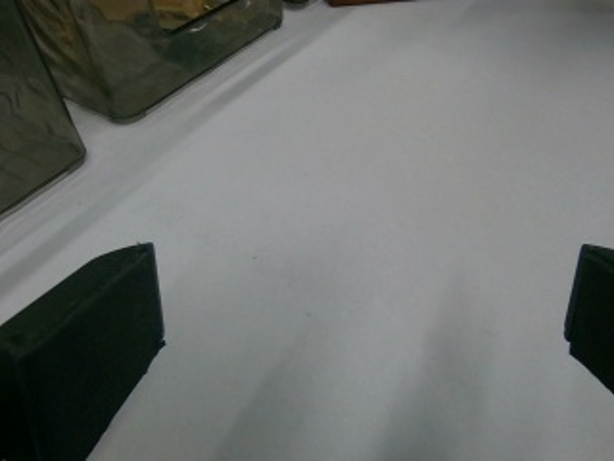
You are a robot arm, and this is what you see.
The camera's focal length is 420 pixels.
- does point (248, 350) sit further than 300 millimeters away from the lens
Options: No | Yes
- No
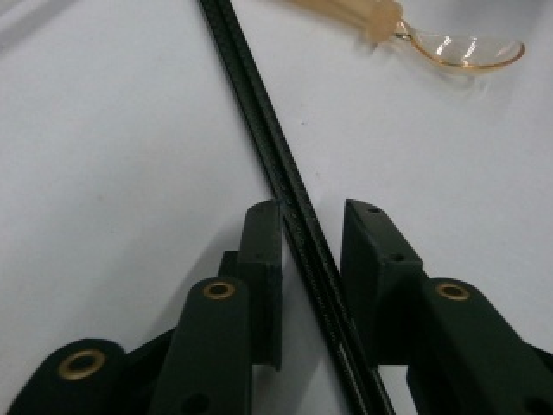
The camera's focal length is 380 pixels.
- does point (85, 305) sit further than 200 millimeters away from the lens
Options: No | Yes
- No
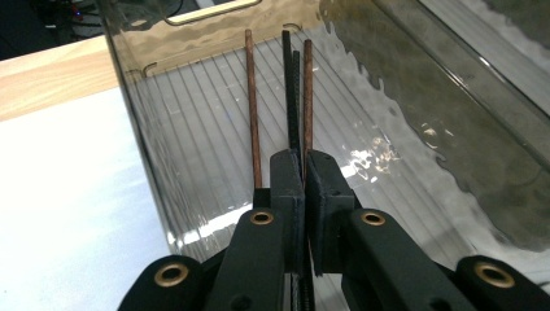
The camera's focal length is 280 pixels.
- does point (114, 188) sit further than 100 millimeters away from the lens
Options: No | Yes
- Yes
